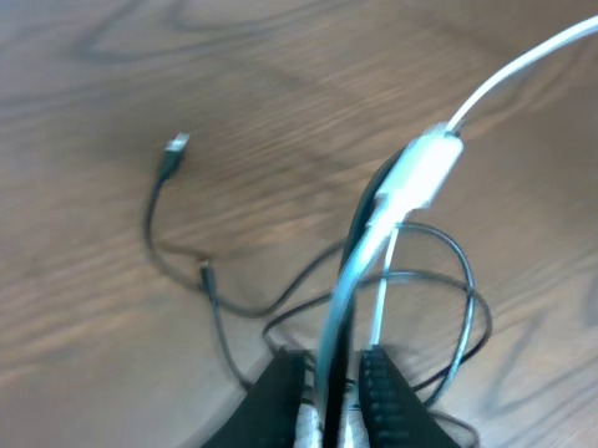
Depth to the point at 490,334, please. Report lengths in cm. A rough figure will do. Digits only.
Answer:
37
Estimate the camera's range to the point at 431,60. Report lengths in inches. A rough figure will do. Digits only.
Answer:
17
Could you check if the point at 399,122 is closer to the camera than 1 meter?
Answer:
Yes.
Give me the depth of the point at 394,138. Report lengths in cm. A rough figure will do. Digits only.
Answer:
40
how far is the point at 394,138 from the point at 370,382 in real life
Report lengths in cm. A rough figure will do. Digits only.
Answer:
35
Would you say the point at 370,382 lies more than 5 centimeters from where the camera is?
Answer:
Yes.
